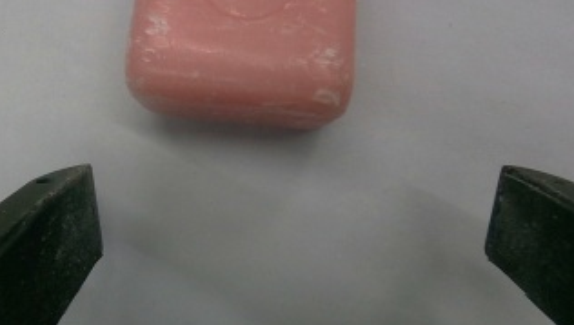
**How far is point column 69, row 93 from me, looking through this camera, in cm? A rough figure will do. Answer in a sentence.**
The camera is separated from point column 69, row 93 by 11 cm.

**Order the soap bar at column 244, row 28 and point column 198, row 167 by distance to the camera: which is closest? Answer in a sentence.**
When the soap bar at column 244, row 28 and point column 198, row 167 are compared by distance to the camera, the closer is the soap bar at column 244, row 28.

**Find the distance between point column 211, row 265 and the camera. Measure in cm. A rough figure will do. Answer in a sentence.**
The camera is separated from point column 211, row 265 by 10 cm.

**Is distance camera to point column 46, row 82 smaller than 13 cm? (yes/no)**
Yes

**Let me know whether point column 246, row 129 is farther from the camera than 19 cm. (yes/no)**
No

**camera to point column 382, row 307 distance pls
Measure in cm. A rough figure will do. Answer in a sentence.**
From the viewpoint of this photo, point column 382, row 307 is 11 cm away.

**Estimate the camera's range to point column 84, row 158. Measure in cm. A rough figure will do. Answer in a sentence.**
Point column 84, row 158 has a depth from the camera of 10 cm.

